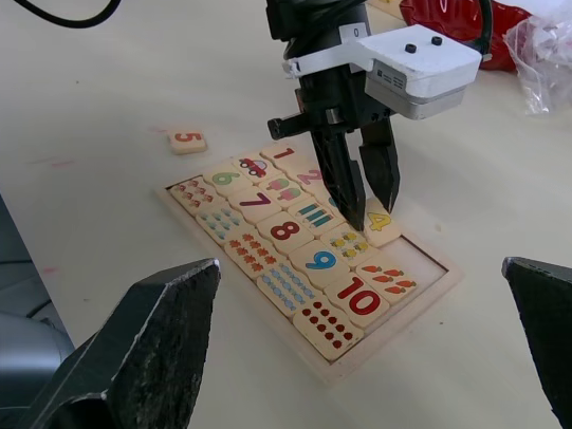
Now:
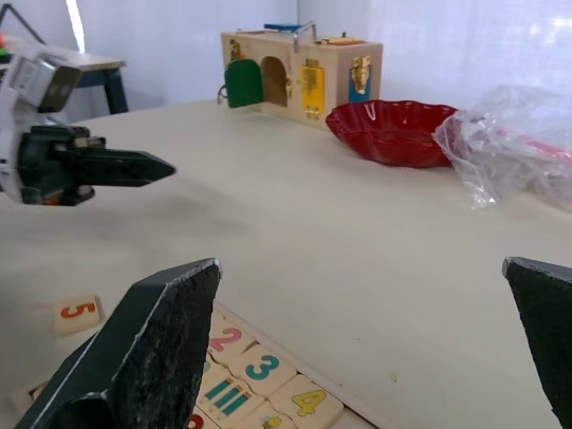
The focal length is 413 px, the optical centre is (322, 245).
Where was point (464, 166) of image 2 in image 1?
[528, 72]
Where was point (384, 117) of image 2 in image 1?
[455, 11]
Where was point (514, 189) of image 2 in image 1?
[568, 103]
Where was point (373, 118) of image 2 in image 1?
[444, 11]
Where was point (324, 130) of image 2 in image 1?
[395, 15]
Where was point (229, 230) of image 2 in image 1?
hidden
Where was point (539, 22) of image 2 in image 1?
out of view
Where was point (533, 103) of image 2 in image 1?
out of view
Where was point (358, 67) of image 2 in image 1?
out of view
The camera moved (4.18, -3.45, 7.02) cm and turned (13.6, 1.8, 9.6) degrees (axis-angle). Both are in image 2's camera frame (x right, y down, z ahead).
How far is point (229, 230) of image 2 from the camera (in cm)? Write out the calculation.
Same point in image 1: hidden, so can't triangulate
Depth by eye ≈ 39.6 cm
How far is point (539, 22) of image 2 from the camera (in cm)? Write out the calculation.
Same point in image 1: out of view, so can't triangulate
Depth by eye ≈ 63.3 cm
